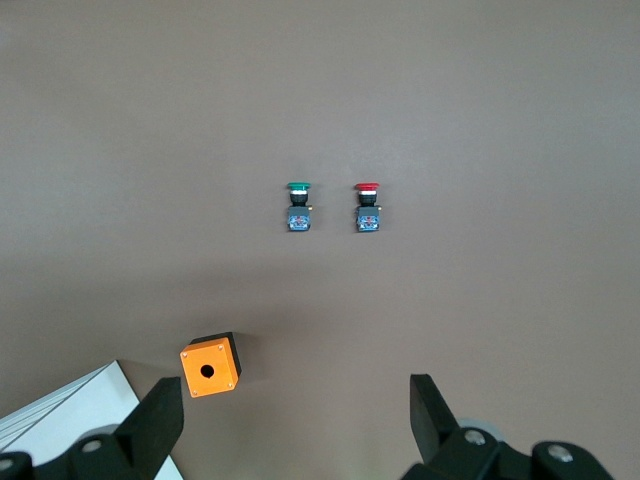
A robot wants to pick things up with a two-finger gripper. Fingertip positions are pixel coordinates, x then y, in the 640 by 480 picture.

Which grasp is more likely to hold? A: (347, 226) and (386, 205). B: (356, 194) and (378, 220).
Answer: A

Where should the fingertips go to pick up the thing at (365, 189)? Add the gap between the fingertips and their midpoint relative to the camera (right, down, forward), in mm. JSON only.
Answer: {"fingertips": [[350, 207], [384, 207]], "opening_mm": 56, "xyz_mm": [75, -57, 642]}

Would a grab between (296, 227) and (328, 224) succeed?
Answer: No

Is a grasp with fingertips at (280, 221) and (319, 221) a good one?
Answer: Yes

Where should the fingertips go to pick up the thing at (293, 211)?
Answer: [[284, 206], [316, 206]]

